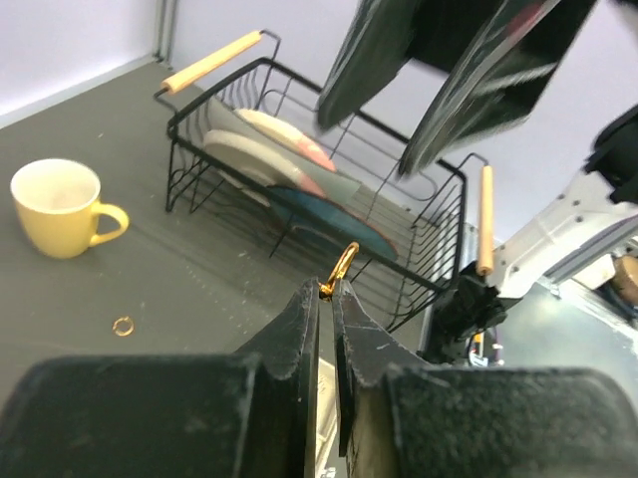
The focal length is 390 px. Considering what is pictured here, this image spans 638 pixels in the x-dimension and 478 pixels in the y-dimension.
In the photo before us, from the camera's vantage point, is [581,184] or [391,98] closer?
[581,184]

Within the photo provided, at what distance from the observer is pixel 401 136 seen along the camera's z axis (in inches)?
28.75

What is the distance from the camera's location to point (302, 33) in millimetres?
757

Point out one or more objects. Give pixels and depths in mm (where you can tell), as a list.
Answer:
- rack (212, 62): 513 mm
- gold ring (342, 266)

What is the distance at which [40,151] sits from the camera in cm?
56.2

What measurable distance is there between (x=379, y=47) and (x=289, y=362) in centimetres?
12.9

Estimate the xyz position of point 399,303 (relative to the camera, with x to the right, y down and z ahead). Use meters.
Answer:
(0.128, 0.108, 0.662)

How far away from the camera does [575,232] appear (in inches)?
17.57

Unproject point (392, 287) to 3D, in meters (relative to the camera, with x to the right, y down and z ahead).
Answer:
(0.119, 0.083, 0.679)

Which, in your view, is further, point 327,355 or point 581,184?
point 581,184

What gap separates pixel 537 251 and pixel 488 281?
0.275 ft

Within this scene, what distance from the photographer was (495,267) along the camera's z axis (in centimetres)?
53.4

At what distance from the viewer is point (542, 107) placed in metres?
0.688

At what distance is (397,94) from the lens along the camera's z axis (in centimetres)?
76.5

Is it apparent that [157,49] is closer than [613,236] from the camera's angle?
No

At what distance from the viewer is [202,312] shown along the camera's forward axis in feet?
1.676

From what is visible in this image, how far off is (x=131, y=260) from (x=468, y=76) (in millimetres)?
501

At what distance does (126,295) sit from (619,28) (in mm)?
805
